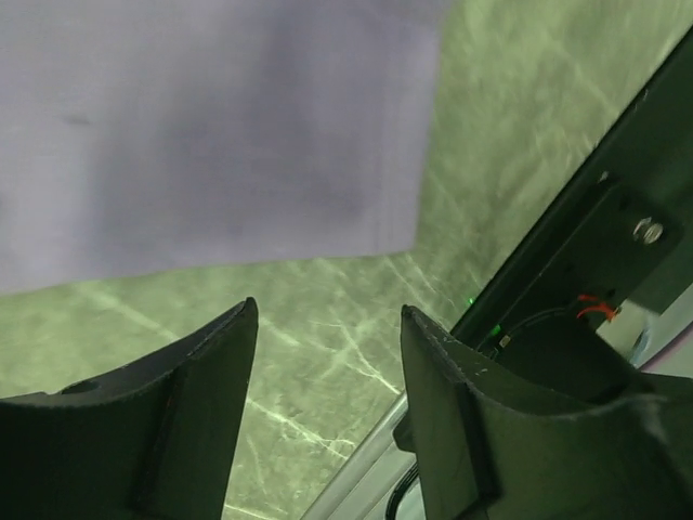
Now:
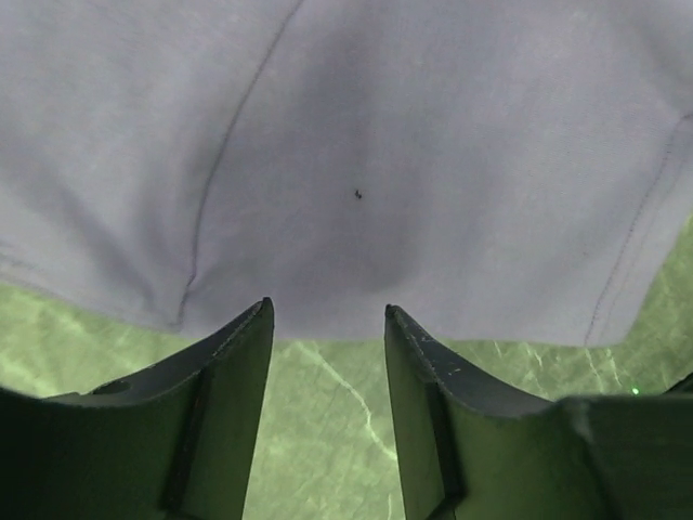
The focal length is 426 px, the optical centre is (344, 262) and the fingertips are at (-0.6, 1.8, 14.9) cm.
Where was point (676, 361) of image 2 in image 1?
[479, 259]
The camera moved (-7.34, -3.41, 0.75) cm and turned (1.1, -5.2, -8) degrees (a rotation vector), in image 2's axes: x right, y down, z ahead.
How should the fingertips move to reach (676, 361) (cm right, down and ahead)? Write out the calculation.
Same point in image 1: (479, 259)
Lens distortion: small
With the camera's turn undone = (479, 259) rotated by (-1.1, 5.2, 8) degrees = (521, 289)
Disparity in x = 521 - 676 = -155 px
Pixels from centre = 521 - 344 = 177 px
Depth = (focal length × move right - pixels from centre × move ahead) / disparity = (426 × (-7.34) - 177 × 0.75) / (-155) = (-3126.84 - 132.75) / (-155) = -3259.59 / (-155) = 21.0 cm
Right of the camera ≈ 16.6 cm
Down from the camera ≈ 4.9 cm
Offset = (right, down, depth) - fingertips = (16.6, 4.9, 21.0) - (-0.6, 1.8, 14.9) = (17.2, 3.1, 6.1) cm
Would the fingertips close on that exact spot? no
